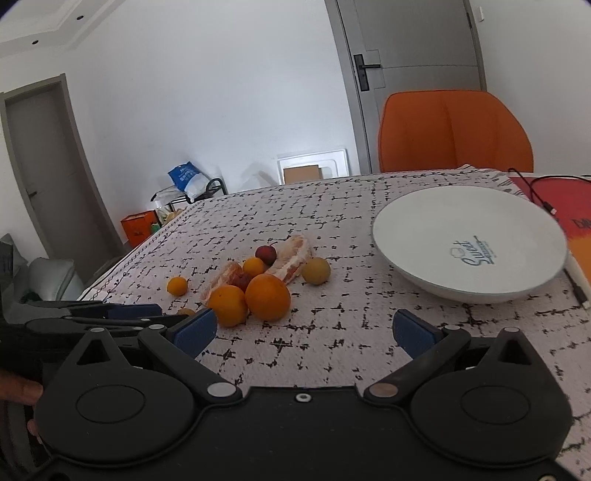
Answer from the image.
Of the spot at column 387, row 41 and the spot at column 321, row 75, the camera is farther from the spot at column 321, row 75.
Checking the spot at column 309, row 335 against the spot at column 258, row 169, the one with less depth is the spot at column 309, row 335.
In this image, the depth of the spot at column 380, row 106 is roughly 148 cm.
